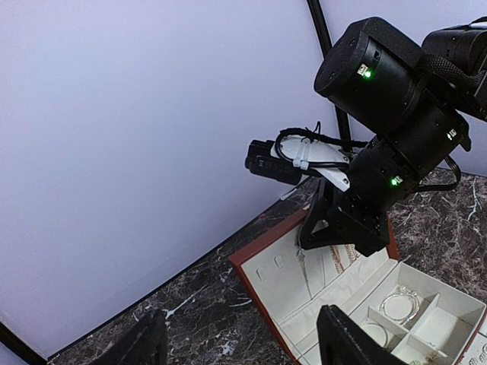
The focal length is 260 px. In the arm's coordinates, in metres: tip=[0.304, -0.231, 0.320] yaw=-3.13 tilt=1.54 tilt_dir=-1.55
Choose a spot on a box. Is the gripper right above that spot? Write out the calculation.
Box: pixel (288, 284)
Spot straight below the gripper: below the picture
Gap right in the picture ≈ 0.011 m
Gap up in the picture ≈ 0.154 m
Picture right, in the arm's axes = (cos(yaw), sin(yaw)) = (cos(-3.13), sin(-3.13)) = (-1.000, -0.012)
Picture up, in the arm's axes = (-sin(yaw), cos(yaw)) = (0.012, -1.000)
Move = gap right × picture right + gap up × picture up = 0.011 × (-1.000, -0.012) + 0.154 × (0.012, -1.000) = (-0.009, -0.154) m
Goal = tip + move = (0.304, -0.231) + (-0.009, -0.154) = (0.295, -0.385) m
Length of the move = √((-0.009)² + (-0.154)²) = 0.154 m
Lined up (within 0.02 m)? 0.154 ≥ 0.02, so no
